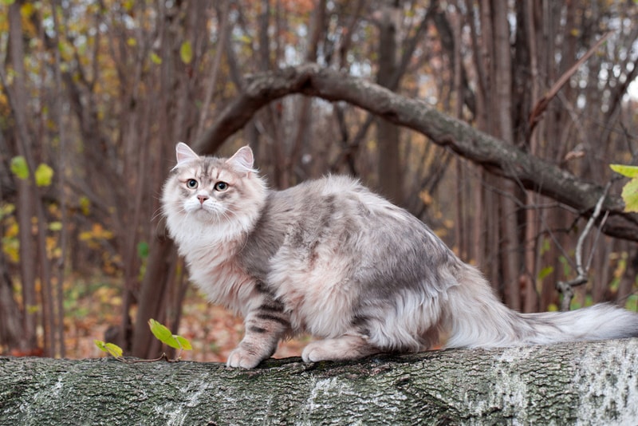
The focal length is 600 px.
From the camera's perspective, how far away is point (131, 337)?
17.7 feet

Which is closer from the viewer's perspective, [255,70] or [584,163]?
[584,163]

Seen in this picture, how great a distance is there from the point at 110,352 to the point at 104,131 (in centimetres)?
777

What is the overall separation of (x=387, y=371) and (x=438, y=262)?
0.59 meters

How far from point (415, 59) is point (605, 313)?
930cm

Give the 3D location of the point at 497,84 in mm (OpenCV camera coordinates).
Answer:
(1280, -925, 4273)

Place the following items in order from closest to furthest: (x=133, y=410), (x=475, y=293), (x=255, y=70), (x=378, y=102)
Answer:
(x=133, y=410), (x=475, y=293), (x=378, y=102), (x=255, y=70)

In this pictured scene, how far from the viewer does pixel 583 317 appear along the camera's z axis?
235 centimetres

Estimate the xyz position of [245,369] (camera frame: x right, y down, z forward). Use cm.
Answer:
(-29, 63, 238)

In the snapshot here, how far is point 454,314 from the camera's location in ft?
8.25

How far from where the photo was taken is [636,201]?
210 cm

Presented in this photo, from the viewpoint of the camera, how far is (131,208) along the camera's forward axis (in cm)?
540

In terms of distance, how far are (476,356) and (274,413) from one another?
725mm

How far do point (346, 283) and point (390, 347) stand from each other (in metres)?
0.32

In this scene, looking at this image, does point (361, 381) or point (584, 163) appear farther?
point (584, 163)

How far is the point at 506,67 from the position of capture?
4.23 m

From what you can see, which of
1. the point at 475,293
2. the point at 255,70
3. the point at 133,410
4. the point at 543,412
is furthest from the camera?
the point at 255,70

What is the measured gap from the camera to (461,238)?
5.75 meters

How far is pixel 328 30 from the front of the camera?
7.45 m

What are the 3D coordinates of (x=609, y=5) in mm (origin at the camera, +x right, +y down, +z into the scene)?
(3596, -2560, 7363)

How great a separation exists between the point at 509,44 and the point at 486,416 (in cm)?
314

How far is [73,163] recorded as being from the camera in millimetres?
10562

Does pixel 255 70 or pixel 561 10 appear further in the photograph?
pixel 255 70
